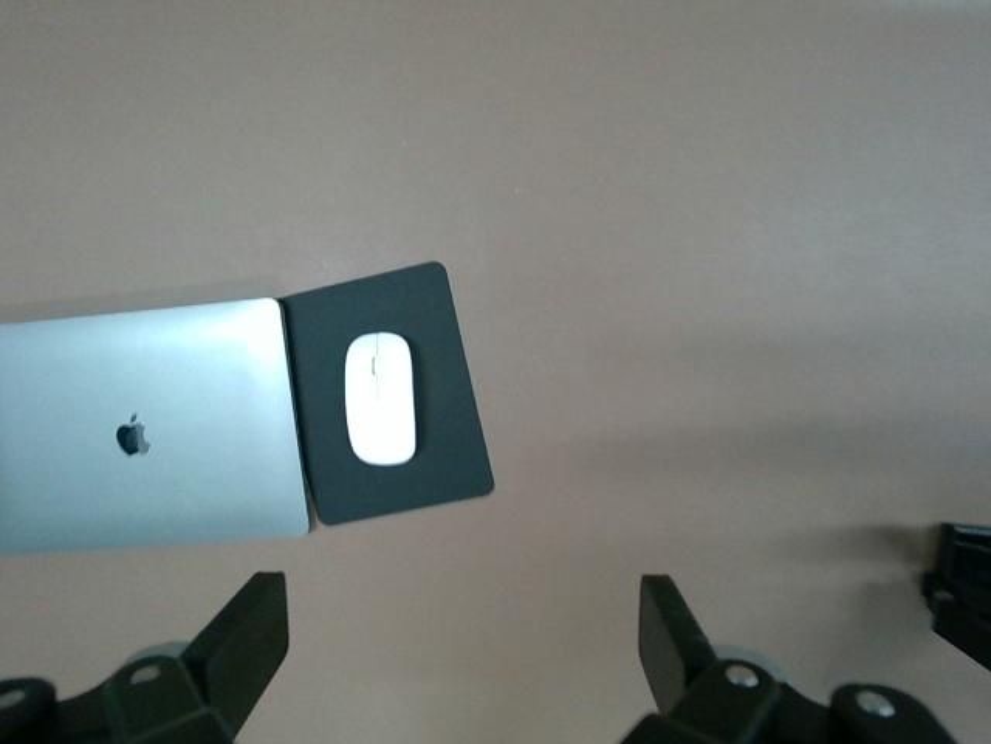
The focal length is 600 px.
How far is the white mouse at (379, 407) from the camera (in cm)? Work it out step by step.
Actual size ≈ 11.2 cm
Endpoints: (376, 334), (383, 465)
Apparent size = √((383 - 376)² + (465 - 334)²) = 131 px
Distance = focal length · actual size / apparent size = 600 · 11.2 / 131 = 51.3 cm
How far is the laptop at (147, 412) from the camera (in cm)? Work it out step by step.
Actual size ≈ 20.9 cm
Endpoints: (142, 312), (155, 544)
Apparent size = √((155 - 142)² + (544 - 312)²) = 232 px
Distance = focal length · actual size / apparent size = 600 · 20.9 / 232 = 54.1 cm
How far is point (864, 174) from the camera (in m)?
0.484
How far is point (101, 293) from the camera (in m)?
0.527
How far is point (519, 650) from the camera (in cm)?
54.3
